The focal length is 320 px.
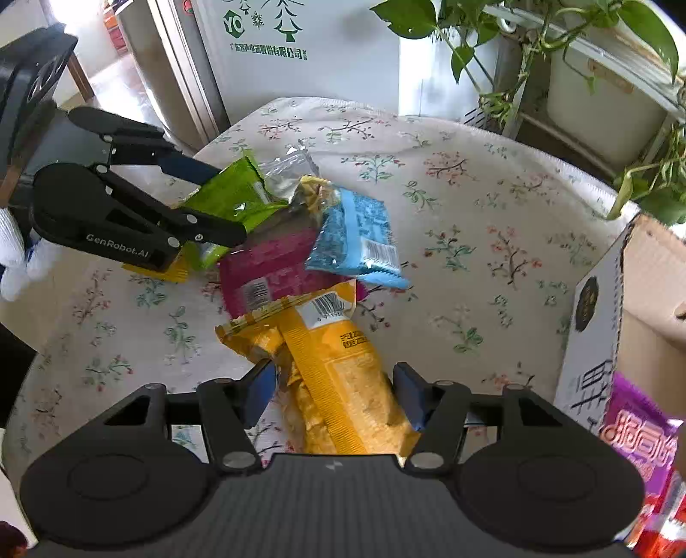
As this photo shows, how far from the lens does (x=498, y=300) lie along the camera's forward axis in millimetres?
200

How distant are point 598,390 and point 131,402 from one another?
0.617 ft

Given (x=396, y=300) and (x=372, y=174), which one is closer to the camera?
(x=396, y=300)

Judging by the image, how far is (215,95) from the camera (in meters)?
0.648

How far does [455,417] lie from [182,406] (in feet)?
0.247

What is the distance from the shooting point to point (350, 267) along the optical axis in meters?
0.179

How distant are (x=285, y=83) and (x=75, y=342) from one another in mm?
455

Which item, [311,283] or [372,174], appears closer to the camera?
[311,283]

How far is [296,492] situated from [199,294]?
7.77 inches

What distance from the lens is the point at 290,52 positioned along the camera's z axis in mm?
356

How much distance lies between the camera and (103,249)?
120mm

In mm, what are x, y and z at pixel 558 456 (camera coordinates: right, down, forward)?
(47, 34, 48)

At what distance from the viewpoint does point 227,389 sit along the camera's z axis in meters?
0.092

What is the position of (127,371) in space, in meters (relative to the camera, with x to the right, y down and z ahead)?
(-0.151, 0.057, 0.195)

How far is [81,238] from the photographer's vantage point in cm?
11.1

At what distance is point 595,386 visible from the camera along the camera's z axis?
0.113m

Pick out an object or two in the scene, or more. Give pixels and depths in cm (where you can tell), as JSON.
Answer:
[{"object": "yellow packet", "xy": [335, 352]}, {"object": "green packet", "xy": [240, 189], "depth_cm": 21.1}, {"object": "pink packet", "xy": [275, 266], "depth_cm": 20.9}, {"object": "purple packet", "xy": [639, 429]}, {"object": "blue packet", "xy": [356, 241], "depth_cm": 18.7}]

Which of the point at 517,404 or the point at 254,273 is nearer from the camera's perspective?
the point at 517,404
